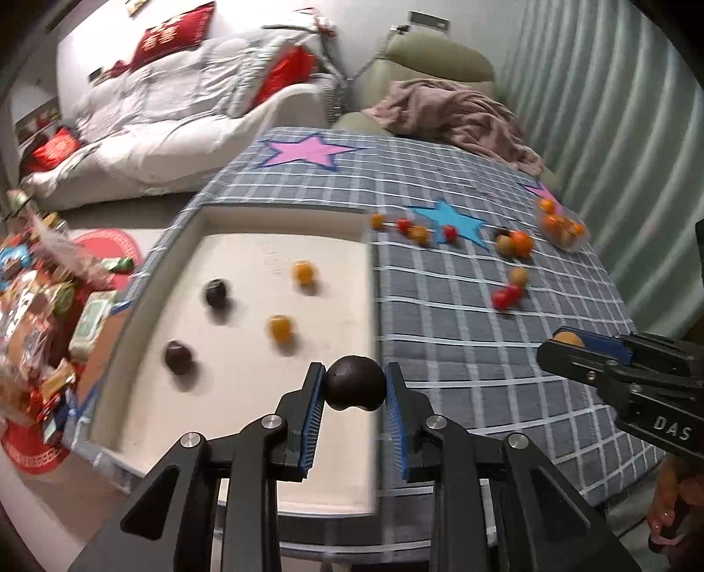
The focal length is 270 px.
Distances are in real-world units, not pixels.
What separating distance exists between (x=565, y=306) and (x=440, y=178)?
32.5 cm

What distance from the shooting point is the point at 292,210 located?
0.295 meters

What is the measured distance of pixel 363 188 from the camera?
1.306 ft

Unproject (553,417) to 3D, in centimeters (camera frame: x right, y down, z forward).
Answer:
(19.0, 11.2, 19.1)

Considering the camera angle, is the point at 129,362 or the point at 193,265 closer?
the point at 129,362

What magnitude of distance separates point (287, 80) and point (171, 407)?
1240 mm

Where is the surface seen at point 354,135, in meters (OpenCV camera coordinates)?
(-0.001, -0.407, 0.579)

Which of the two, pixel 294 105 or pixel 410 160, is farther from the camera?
pixel 294 105

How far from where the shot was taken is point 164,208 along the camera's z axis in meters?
1.167

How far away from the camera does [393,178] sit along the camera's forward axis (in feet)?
1.423

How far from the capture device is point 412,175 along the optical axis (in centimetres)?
45.3

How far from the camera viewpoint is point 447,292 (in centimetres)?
27.7

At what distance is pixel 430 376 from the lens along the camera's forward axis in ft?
0.701

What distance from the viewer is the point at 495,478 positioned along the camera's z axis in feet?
0.202

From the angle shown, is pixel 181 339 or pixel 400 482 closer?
pixel 400 482

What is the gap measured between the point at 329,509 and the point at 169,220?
4.794ft

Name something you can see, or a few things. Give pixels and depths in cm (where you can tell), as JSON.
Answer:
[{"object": "tray", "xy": [372, 316]}, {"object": "dark fruit", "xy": [354, 389], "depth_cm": 10.6}]

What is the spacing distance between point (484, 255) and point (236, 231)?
31.7 cm
